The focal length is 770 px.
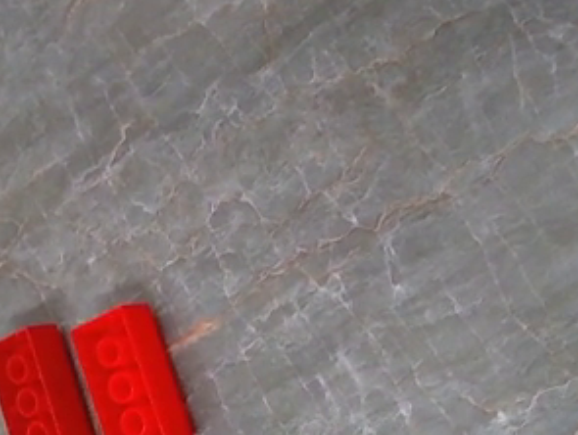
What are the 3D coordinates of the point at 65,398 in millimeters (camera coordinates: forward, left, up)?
(340, 102, -82)

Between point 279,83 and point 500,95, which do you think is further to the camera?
point 279,83

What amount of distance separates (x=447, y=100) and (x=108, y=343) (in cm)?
16.8

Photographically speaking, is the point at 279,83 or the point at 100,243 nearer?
the point at 279,83

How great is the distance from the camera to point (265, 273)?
12.32 inches

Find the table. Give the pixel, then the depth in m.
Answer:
(522, 339), 0.266 m

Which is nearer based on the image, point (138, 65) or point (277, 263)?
point (277, 263)

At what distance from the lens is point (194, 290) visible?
1.076 ft

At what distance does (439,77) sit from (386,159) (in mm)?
35

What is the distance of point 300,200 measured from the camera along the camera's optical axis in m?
0.308

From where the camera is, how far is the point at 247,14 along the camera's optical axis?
0.324 meters

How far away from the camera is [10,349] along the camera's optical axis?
347 mm

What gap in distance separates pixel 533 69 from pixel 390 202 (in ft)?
0.220

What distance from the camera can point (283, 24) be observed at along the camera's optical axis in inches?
12.45

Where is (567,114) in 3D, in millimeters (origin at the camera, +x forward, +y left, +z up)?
(265, -94, 34)

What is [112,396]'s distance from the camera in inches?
12.51

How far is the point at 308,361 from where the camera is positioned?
0.992 feet

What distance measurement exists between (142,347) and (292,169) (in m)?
0.096
